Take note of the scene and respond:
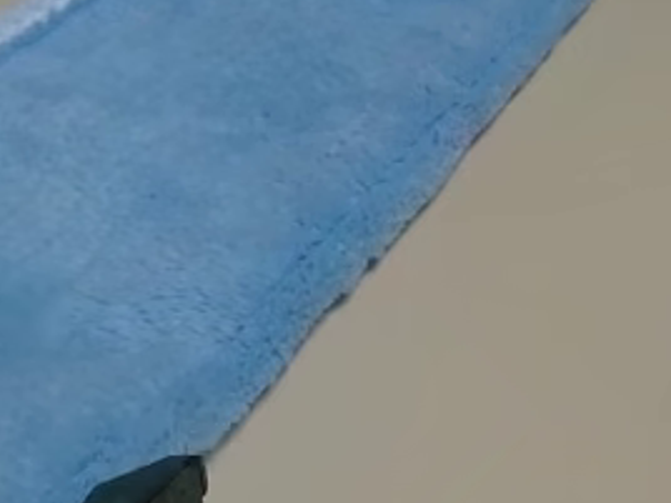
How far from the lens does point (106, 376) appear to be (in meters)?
0.19

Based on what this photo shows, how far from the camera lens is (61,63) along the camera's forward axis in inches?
9.60

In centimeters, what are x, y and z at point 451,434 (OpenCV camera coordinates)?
(2.2, 3.5, 18.4)

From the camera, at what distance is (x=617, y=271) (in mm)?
215

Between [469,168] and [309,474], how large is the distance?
0.09 meters

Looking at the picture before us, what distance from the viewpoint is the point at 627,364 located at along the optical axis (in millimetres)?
197

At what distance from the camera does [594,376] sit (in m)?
0.19

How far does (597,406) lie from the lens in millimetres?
189

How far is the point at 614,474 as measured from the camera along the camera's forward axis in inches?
7.03

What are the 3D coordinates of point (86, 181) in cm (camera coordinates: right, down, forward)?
(-5.3, -1.4, 21.8)

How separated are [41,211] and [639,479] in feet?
0.43

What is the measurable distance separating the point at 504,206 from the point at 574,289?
0.03 meters

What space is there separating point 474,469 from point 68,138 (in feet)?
0.38

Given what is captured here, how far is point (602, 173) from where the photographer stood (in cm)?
23.6

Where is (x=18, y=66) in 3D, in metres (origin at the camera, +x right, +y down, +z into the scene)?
(-0.074, -0.042, 0.243)

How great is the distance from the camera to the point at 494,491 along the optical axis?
17.5 centimetres

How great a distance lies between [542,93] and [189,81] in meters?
0.09
